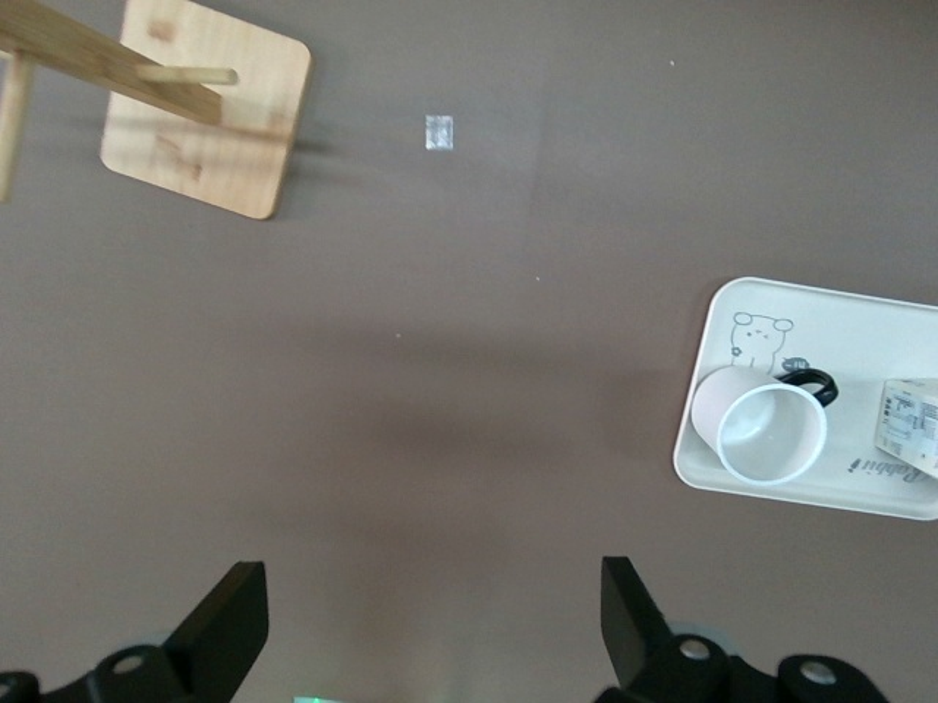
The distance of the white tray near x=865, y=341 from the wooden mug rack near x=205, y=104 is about 64.7 cm.
